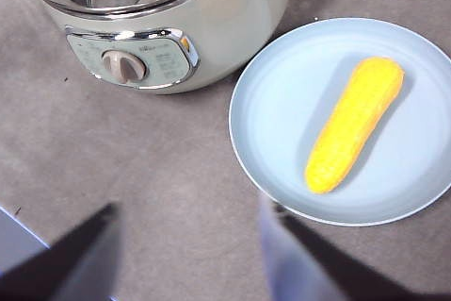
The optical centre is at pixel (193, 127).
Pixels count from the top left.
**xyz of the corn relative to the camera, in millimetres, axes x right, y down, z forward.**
(153, -39, 357)

